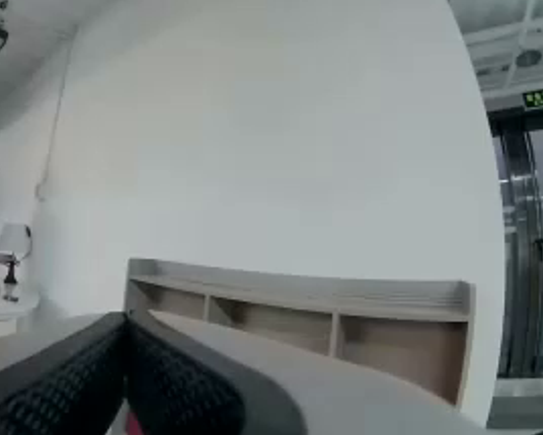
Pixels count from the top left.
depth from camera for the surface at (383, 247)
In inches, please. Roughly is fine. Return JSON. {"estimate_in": 31}
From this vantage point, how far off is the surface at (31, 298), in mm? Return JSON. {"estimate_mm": 1151}
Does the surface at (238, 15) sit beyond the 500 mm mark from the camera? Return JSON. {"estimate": true}
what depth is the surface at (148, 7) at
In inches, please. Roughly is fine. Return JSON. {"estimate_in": 50}
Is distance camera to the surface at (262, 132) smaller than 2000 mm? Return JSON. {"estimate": true}
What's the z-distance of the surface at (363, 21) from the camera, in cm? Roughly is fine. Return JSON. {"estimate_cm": 84}
